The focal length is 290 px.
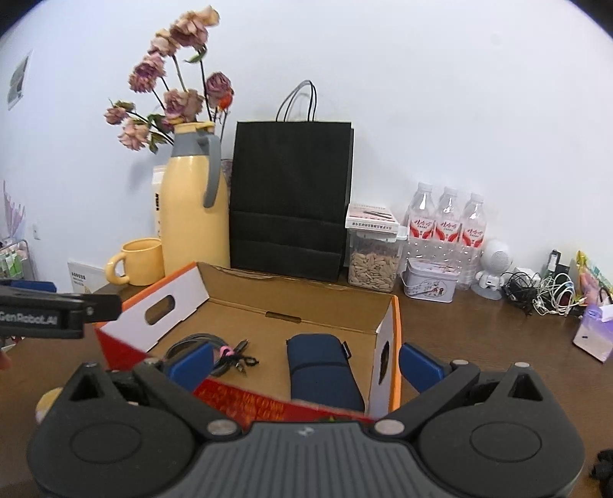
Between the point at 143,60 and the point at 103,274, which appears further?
the point at 103,274

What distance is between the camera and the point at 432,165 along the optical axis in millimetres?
569

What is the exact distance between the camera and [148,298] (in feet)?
1.14

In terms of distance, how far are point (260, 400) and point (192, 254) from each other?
1.173ft

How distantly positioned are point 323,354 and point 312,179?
35.5cm

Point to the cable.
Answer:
[215, 351]

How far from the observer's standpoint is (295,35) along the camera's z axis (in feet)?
1.69

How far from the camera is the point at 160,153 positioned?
709 millimetres

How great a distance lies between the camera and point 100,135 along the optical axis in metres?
0.73

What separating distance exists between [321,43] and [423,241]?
1.753ft

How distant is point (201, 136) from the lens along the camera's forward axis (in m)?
0.43

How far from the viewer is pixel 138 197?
2.549 ft

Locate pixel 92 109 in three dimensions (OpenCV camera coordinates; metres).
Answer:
(-0.804, -0.626, 0.700)

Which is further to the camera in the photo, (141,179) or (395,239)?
(141,179)

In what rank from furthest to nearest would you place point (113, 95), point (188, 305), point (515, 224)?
point (113, 95) → point (515, 224) → point (188, 305)

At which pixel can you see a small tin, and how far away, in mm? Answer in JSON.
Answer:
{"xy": [431, 284], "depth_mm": 529}

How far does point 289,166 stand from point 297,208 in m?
0.09

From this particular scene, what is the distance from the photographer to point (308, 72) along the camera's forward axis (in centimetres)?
55.1

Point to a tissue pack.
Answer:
(594,337)

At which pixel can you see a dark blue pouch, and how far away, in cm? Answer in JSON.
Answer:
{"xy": [322, 368], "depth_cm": 30.2}

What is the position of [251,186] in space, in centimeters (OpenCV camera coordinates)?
(-11.9, -19.2, 57.9)
